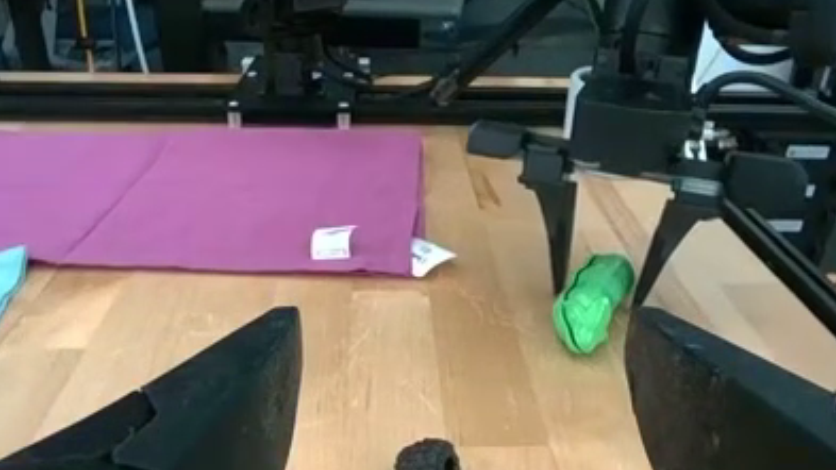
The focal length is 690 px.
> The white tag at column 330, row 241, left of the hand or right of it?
The answer is left.
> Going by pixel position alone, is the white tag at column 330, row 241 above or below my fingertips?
The white tag at column 330, row 241 appears above the fingertips in the frame.
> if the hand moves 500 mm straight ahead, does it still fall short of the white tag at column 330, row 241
no
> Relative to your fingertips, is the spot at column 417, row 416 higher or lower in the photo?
The spot at column 417, row 416 is lower in the photo.
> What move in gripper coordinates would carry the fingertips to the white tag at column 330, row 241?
Shift 61 mm left, 110 mm down and 326 mm forward.
